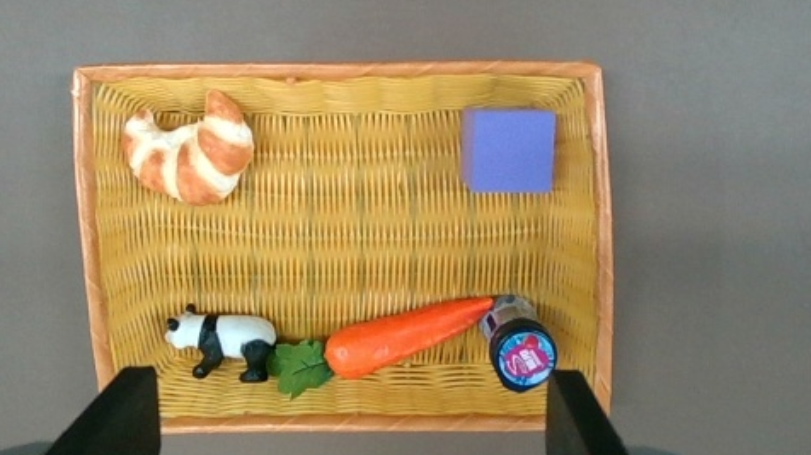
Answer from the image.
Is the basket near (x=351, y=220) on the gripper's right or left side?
Left
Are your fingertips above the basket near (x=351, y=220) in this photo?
No
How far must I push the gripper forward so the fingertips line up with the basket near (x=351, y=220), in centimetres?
Approx. 38.6 centimetres
